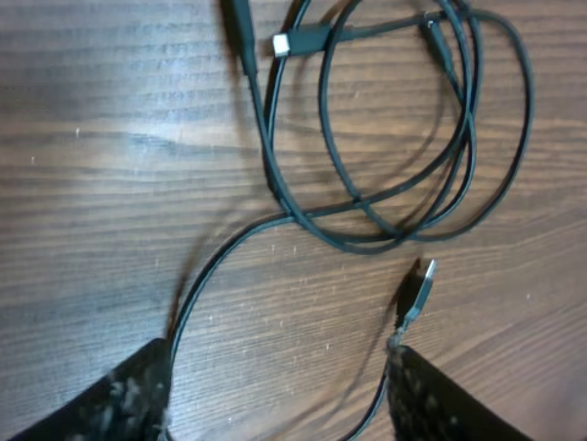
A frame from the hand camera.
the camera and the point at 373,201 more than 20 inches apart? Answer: No
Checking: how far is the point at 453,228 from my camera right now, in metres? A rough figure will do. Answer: 0.27 metres
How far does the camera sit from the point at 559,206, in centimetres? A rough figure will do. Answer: 32 centimetres
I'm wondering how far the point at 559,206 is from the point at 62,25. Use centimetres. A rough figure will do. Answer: 35 centimetres
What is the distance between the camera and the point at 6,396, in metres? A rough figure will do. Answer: 0.16 metres
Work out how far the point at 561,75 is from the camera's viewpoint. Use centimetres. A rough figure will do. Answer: 29 centimetres
